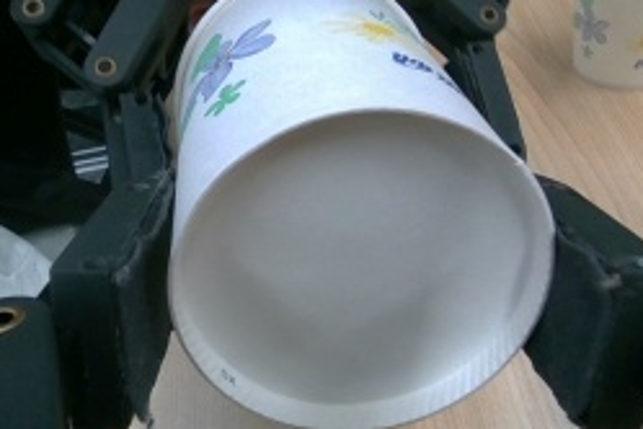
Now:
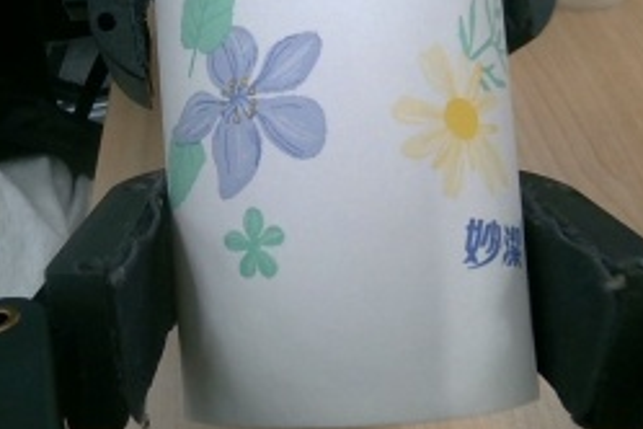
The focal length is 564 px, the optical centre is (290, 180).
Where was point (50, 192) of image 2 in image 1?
hidden
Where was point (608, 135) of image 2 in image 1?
out of view
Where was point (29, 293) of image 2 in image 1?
hidden
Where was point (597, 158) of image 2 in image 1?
hidden
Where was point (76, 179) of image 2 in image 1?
hidden
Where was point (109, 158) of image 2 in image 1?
hidden
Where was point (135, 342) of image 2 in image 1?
on the gripper
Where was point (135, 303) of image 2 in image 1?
on the gripper
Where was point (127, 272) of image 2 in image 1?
on the gripper
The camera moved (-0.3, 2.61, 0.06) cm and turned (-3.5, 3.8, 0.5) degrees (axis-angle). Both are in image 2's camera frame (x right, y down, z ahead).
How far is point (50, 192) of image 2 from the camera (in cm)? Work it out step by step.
Match in image 1: hidden, so can't triangulate
Estimated depth: about 30.9 cm
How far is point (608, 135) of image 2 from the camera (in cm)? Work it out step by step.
Match in image 1: out of view, so can't triangulate
Estimated depth: about 27.1 cm
